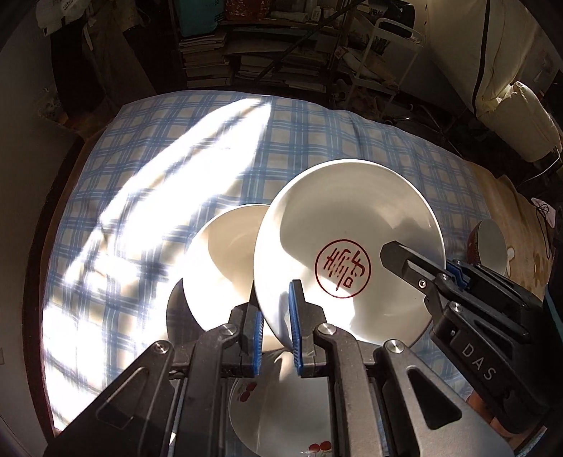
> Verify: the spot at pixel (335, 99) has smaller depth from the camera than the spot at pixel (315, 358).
No.
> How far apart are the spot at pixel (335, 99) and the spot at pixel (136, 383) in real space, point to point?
About 111.6 cm.
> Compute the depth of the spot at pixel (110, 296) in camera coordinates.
About 21.3 cm.
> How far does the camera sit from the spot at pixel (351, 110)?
About 86.8 cm.
